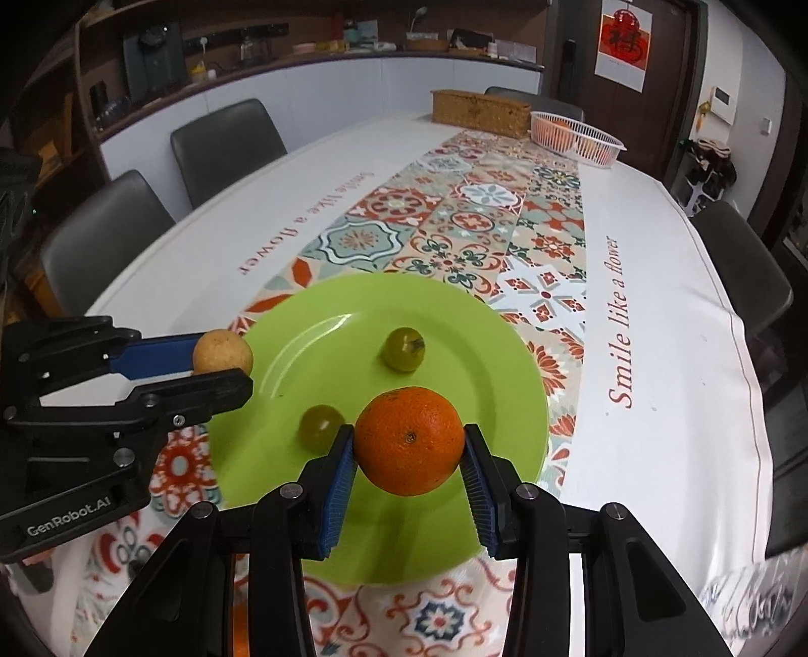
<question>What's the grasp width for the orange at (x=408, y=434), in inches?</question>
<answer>Approx. 1.5 in.</answer>
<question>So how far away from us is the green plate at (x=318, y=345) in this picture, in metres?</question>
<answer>Approx. 0.224 m.</answer>
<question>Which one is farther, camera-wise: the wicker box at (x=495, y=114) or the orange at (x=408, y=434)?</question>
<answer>The wicker box.</answer>
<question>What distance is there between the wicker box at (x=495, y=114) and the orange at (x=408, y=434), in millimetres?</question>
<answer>Approx. 820 mm.</answer>
